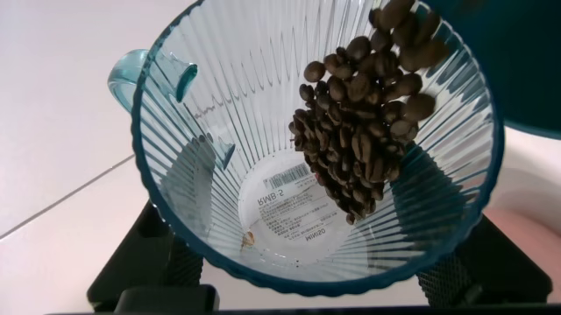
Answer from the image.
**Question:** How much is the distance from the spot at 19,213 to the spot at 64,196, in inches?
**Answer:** 2.0 inches

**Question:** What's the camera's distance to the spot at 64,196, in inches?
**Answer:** 13.7 inches

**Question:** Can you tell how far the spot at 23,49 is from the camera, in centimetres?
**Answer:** 37.9 centimetres

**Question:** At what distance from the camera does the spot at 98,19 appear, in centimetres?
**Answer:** 40.1 centimetres

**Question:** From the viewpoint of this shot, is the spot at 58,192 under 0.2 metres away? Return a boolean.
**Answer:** False

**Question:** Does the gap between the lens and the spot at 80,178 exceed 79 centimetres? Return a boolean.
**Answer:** False

